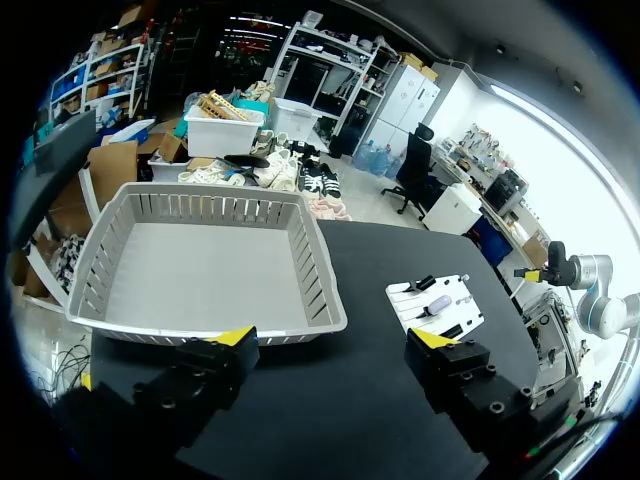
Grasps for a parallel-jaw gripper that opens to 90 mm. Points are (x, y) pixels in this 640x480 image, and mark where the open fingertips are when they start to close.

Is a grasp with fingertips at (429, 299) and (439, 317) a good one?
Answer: Yes

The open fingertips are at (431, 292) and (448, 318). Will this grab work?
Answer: Yes

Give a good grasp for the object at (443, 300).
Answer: [[428, 298], [440, 318]]

